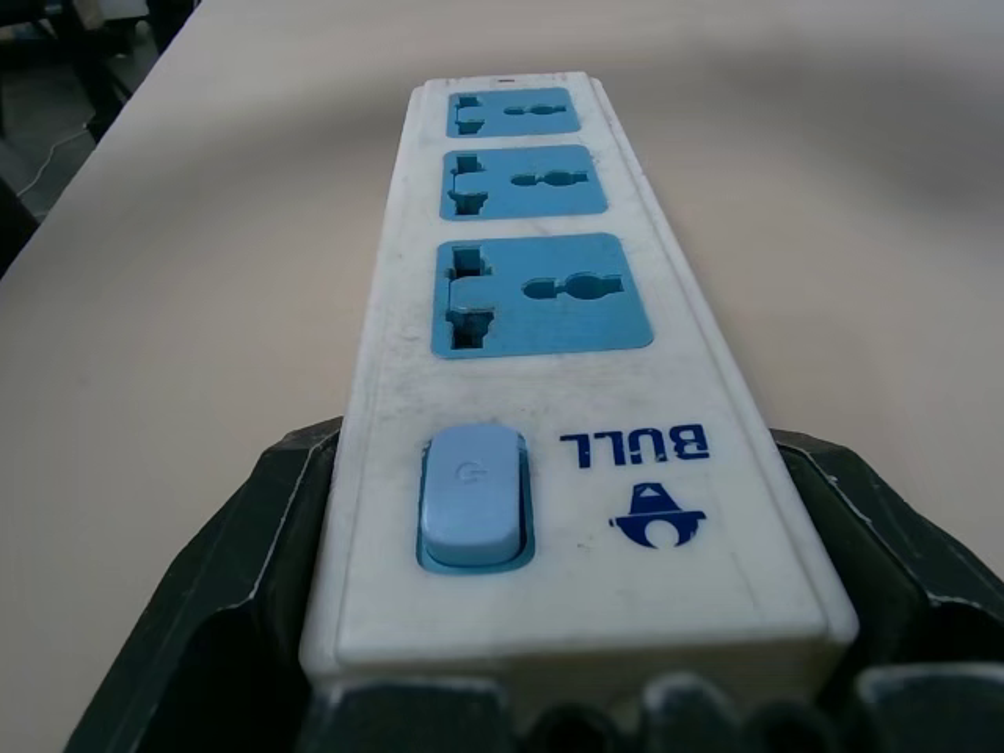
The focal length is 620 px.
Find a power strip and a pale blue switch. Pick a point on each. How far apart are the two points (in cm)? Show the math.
Power strip: pixel (570, 521), depth ≈ 6.7 cm
Pale blue switch: pixel (472, 461), depth ≈ 6.9 cm
Offset across the image ≈ 1.2 cm
Depth offset = 6.9 - 6.7 = 0.2 cm
Total distance = √(offset across the image² + depth offset²) = √(1.2² + 0.2²) = 1.2 cm
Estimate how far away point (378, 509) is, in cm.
6.9
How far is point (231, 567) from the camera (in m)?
0.06
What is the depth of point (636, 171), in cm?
13.4
